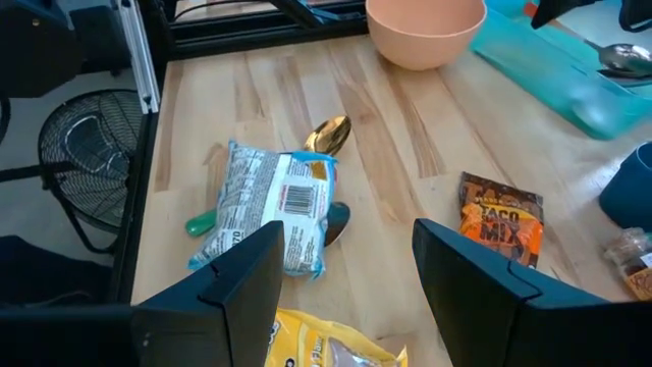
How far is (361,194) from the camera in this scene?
13.31 inches

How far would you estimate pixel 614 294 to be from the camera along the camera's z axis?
271 mm

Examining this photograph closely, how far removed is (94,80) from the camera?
90.7 centimetres

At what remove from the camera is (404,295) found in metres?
0.277

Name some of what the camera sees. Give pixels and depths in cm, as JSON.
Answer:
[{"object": "orange taco mix packet", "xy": [499, 218], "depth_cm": 29.7}, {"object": "white snack bag", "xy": [270, 208], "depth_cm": 26.6}, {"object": "gold spoon", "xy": [328, 134], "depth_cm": 35.5}]

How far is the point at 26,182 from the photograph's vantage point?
1368 mm

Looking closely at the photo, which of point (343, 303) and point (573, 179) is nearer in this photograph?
point (343, 303)

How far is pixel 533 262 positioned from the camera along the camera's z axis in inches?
10.32

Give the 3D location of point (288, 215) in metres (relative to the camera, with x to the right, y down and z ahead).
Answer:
(-0.029, 0.028, 0.266)

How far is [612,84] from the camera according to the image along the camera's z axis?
13.15 inches

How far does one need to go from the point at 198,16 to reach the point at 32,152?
138.1 centimetres

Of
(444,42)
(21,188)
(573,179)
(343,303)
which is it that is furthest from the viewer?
(21,188)

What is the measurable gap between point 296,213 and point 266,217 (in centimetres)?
2.5

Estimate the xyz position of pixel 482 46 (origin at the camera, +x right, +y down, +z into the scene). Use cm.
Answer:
(22.0, -18.7, 45.9)

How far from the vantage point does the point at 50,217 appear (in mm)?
1256

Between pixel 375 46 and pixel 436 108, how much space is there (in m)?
0.121

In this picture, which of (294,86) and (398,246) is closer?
(398,246)

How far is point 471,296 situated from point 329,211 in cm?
22.4
